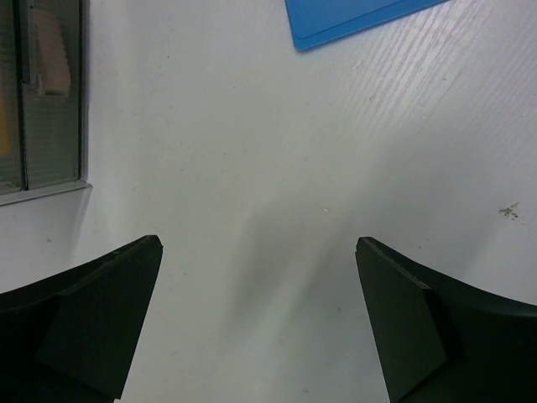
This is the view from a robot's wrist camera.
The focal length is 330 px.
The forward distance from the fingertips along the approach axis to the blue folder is 13.4cm.
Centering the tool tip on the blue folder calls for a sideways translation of 3.6cm right.
